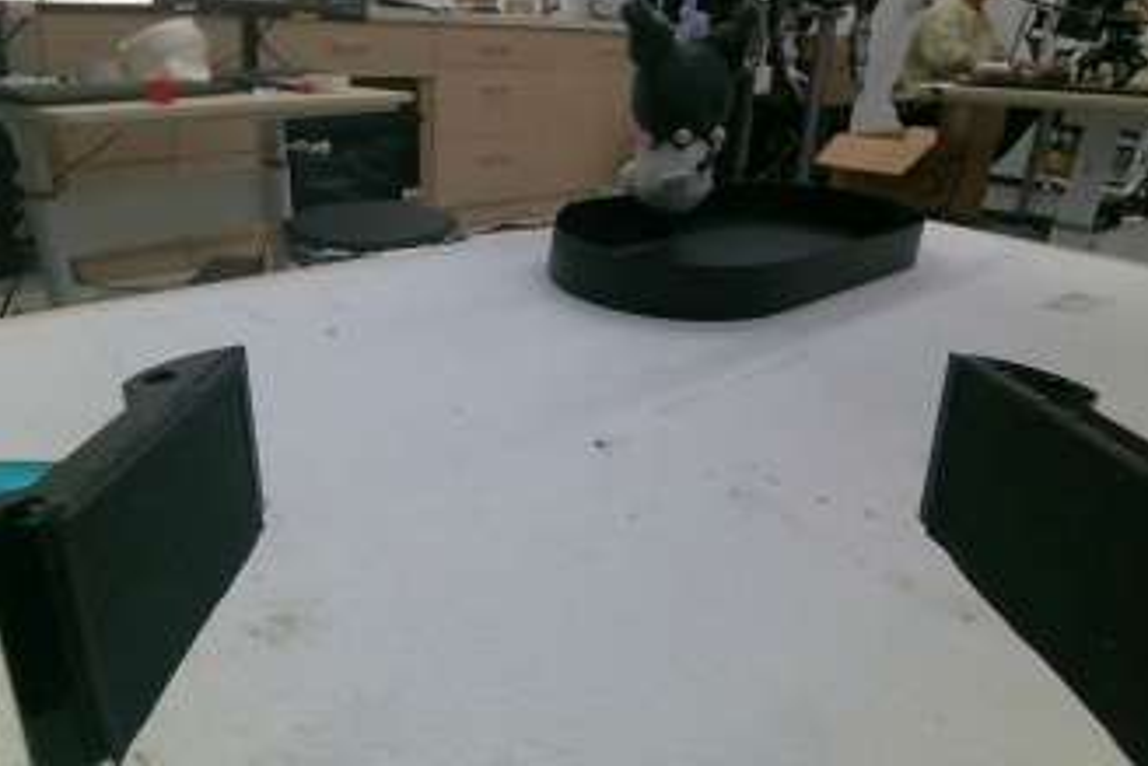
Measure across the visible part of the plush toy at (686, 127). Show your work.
Physical span ≈ 10.9 cm
Edges: (684, 212), (690, 41)
Span in the image = √((690 - 684)² + (212 - 41)²) = 171 px
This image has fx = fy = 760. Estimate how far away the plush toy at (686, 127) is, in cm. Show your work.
Depth = focal length × physical span / span in the image = 760 × 10.9 / 171 = 48.4 cm
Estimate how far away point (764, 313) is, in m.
0.398
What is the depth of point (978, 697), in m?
0.169
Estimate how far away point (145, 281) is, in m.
2.310
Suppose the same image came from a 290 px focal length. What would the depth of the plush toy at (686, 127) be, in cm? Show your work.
Depth = focal length × physical span / span in the image = 290 × 10.9 / 171 = 18.5 cm
